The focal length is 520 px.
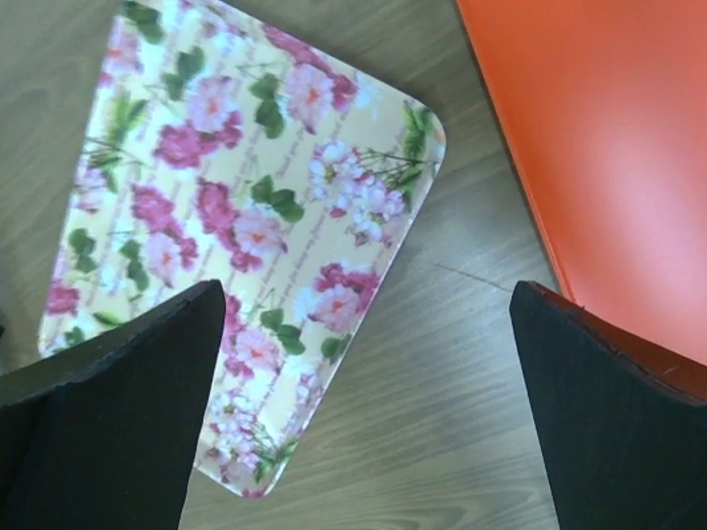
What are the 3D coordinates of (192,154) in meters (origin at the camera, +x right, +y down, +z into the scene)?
(-0.103, -0.070, 0.336)

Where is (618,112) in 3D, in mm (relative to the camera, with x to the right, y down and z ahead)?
(135, -78, 261)

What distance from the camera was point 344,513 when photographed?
14.55 inches

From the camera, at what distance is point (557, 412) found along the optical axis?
0.372ft

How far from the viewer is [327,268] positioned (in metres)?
0.33

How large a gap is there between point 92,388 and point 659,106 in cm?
27.8

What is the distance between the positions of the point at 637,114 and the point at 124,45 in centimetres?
29.9

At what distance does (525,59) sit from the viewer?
269 millimetres

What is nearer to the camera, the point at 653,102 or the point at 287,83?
the point at 653,102

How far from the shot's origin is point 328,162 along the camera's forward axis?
0.31m

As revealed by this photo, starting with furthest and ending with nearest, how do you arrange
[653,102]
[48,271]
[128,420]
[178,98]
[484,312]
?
1. [48,271]
2. [178,98]
3. [484,312]
4. [653,102]
5. [128,420]

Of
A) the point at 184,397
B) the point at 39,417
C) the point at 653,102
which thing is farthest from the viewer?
the point at 653,102

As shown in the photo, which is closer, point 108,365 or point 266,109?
point 108,365

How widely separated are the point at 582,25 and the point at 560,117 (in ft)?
0.15

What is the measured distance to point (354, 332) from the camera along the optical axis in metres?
0.32

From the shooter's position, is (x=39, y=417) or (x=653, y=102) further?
(x=653, y=102)

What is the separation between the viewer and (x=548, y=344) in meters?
0.12

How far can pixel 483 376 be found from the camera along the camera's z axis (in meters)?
0.32

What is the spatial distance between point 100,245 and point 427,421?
26.2cm

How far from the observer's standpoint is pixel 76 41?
350 mm

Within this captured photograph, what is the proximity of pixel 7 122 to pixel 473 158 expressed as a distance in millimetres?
335

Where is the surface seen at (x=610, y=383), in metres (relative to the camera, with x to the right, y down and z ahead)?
(0.045, 0.021, 0.089)

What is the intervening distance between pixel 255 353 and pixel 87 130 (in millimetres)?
194
